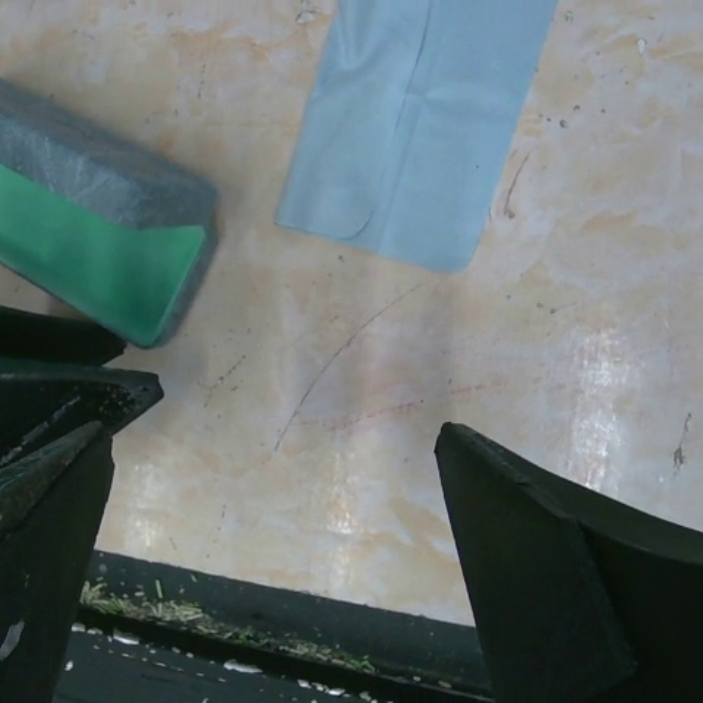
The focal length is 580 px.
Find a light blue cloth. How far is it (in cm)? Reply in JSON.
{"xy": [421, 87], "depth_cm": 24.5}
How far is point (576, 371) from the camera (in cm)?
23.4
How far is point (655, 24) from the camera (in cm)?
22.1
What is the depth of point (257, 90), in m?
0.265
